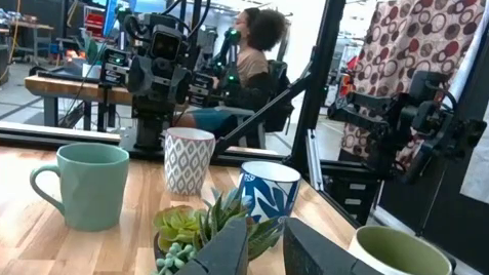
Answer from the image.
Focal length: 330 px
* **Own-frame vertical end effector shift toward the white mug at (399, 254):** Down
* **Euclidean distance to the plant at (176, 222) from fingertips:** 244 mm
* **the teal mug at (89, 168) left/right from fingers:** Left 191 mm
* **the teal mug at (89, 168) forward distance from tips along the approach axis:** 280 mm
* **the white mug at (399, 254) sideways correction:** Right 172 mm
